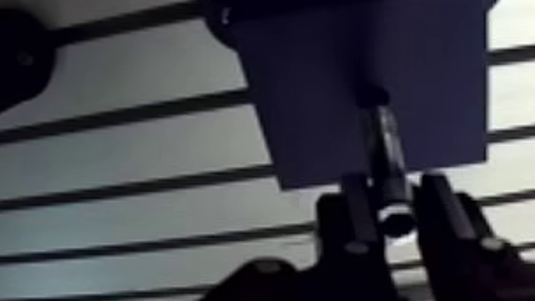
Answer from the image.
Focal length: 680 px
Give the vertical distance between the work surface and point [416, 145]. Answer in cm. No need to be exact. 7 cm
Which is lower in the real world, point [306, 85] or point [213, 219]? point [213, 219]
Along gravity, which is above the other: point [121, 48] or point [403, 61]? point [403, 61]
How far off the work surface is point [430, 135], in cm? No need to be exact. 7 cm
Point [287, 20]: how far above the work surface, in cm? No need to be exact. 7 cm
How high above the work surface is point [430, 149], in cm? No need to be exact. 7 cm
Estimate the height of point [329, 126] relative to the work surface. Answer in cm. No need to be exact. 7 cm
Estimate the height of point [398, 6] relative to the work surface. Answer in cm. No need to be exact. 7 cm
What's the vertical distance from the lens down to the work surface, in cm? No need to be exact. 23 cm
